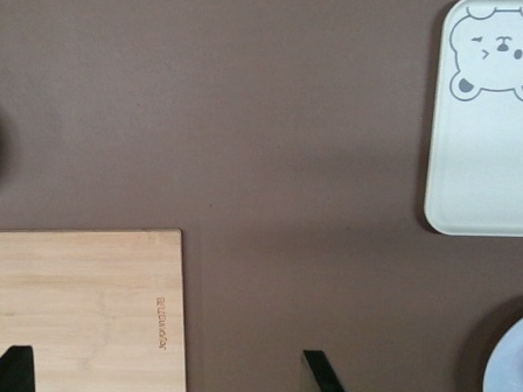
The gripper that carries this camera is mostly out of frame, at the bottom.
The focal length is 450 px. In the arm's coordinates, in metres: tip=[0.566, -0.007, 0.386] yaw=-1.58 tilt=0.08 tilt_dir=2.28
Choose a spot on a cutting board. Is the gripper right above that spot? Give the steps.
Cutting board: at (92, 298)
Where the gripper would land: (207, 210)
Gap right in the image ≈ -0.146 m
Gap up in the image ≈ -0.108 m
Image right, in the arm's axes = (cos(yaw), sin(yaw)) = (cos(-1.58), sin(-1.58)) = (-0.009, -1.000)
Image up, in the arm's axes = (-sin(yaw), cos(yaw)) = (1.000, -0.009)
Move = gap right × image right + gap up × image up = -0.146 × (-0.009, -1.000) + (-0.108) × (1.000, -0.009) = (-0.107, 0.147) m
Target = tip + move = (0.566, -0.007) + (-0.107, 0.147) = (0.459, 0.140) m
Length of the move = √((-0.107)² + 0.147²) = 0.182 m
Lined up (within 0.02 m)? 0.182 ≥ 0.02, so no
